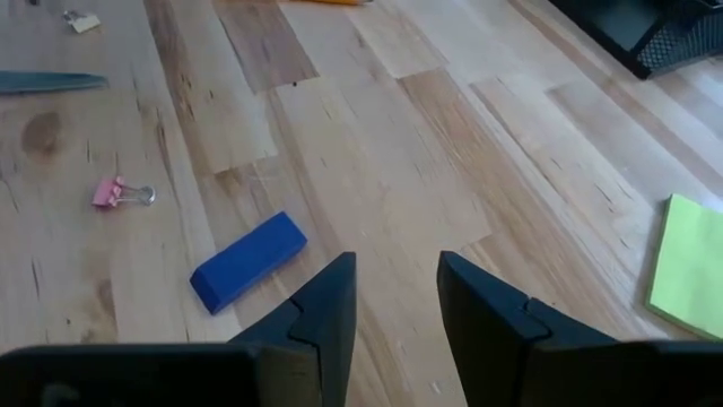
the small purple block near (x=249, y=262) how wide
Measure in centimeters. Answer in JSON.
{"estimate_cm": 2.1}
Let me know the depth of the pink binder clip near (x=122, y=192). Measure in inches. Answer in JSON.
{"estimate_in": 7.0}
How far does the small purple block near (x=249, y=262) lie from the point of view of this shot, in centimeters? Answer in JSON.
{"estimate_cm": 15.8}
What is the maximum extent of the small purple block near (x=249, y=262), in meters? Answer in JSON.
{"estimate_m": 0.050}
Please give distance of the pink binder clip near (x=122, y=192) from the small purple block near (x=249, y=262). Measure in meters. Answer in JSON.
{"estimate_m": 0.077}
